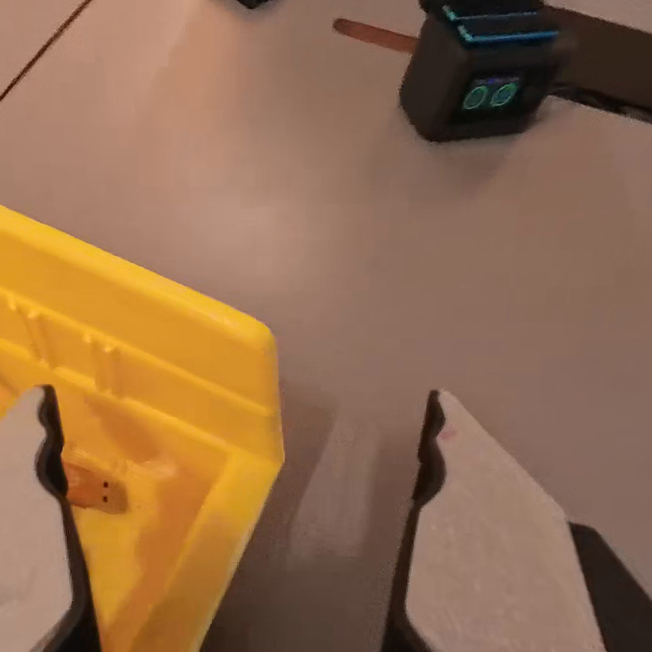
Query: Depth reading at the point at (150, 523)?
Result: approx. 175 millimetres
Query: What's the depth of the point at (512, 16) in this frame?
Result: approx. 343 millimetres
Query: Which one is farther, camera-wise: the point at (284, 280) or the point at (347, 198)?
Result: the point at (347, 198)
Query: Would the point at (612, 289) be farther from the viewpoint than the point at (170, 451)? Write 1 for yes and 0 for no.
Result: 1
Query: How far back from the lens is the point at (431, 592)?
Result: approx. 72 millimetres
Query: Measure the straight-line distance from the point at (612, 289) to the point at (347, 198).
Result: approx. 146 millimetres
